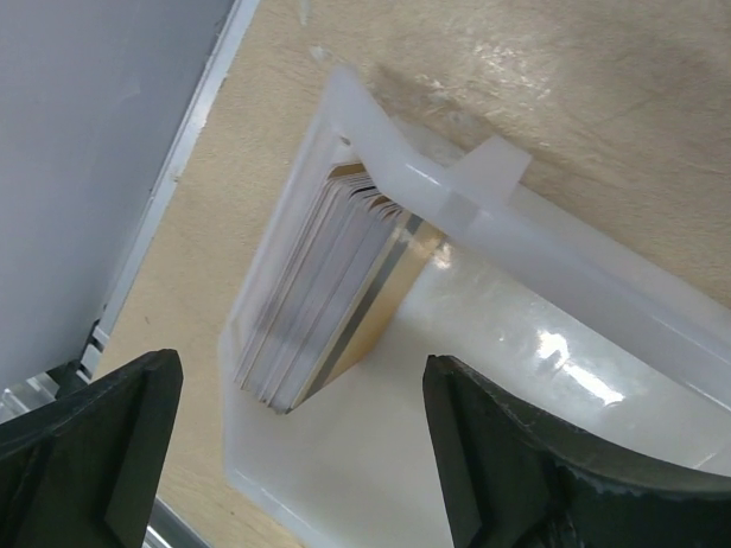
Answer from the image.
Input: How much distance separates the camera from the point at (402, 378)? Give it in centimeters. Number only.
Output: 21.8
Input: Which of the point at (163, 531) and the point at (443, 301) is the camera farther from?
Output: point at (163, 531)
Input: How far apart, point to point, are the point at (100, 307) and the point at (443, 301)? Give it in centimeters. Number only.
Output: 25.1
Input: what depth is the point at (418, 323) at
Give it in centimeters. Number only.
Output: 20.6
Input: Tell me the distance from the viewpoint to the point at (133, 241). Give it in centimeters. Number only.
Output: 30.5
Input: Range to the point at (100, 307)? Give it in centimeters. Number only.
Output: 33.5
